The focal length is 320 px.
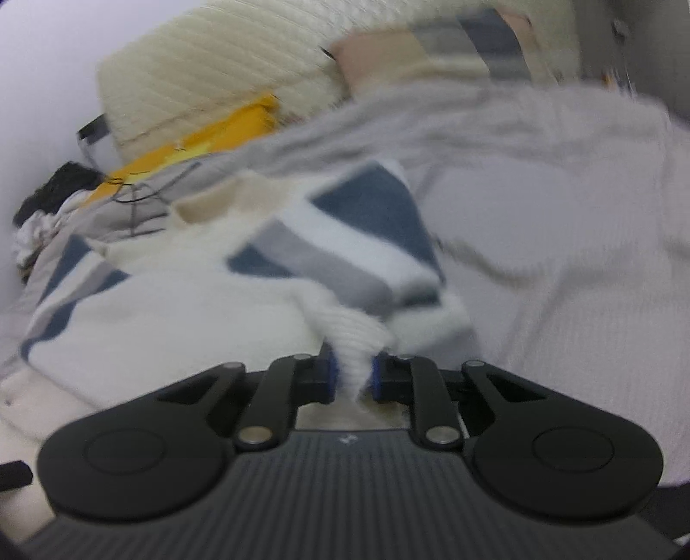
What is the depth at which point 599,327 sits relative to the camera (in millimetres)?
153

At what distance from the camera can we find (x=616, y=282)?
0.559 ft

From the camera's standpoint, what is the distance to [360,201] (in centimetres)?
28.1

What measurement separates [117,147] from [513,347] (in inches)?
48.53

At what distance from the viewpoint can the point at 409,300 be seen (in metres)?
0.19

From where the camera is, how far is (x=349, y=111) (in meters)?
0.58

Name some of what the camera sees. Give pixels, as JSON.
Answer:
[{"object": "sweater", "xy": [172, 310]}]

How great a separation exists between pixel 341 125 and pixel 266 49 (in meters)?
0.51

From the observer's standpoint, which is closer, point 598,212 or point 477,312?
point 477,312

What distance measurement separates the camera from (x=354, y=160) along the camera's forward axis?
0.48 meters

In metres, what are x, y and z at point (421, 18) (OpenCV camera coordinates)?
(0.214, -0.762, 0.743)

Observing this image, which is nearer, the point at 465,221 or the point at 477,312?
the point at 477,312

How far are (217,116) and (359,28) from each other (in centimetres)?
51.4

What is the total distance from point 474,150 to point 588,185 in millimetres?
176

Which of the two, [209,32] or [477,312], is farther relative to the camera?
[209,32]

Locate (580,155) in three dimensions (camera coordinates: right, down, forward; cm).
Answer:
(33.7, -16.4, 36.2)

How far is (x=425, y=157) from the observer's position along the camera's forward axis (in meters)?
0.42

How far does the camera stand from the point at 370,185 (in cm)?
29.8
